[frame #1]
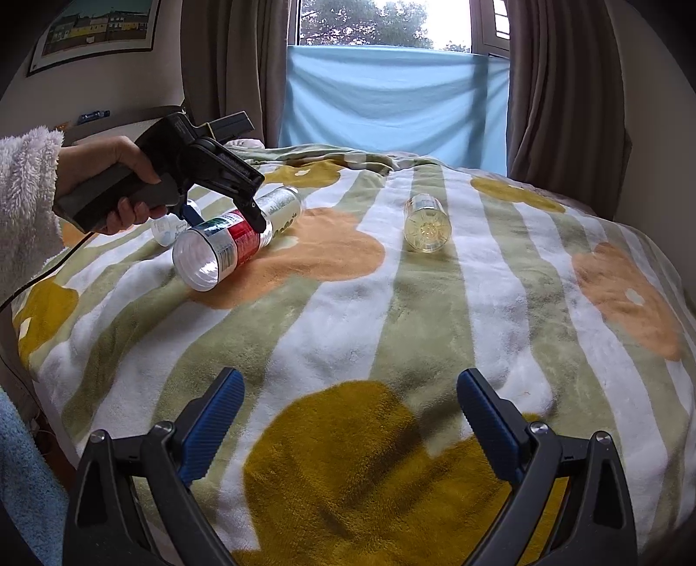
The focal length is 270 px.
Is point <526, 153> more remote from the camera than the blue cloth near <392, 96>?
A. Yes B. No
B.

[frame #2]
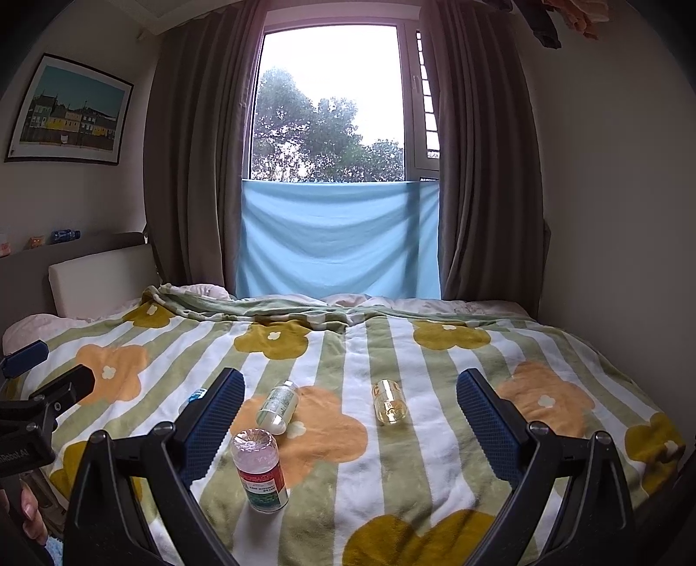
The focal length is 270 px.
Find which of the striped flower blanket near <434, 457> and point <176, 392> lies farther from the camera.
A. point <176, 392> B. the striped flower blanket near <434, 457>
A.

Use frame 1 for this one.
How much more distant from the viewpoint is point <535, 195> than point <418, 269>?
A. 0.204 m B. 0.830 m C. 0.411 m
A.

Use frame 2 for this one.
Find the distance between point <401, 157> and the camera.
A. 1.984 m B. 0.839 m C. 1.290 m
C.

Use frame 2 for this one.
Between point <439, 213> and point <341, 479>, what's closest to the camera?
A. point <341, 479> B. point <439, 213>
A.

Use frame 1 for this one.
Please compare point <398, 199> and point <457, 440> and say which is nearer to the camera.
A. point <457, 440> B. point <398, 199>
A.

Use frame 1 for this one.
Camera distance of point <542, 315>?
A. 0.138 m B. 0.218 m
B.

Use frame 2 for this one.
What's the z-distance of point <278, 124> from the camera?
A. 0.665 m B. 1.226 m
B.

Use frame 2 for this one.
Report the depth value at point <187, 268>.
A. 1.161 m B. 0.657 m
A.

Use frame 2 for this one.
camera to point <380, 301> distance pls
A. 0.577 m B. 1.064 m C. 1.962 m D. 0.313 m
B.

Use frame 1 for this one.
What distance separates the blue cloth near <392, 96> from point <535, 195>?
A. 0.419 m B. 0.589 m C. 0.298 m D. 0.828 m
D.

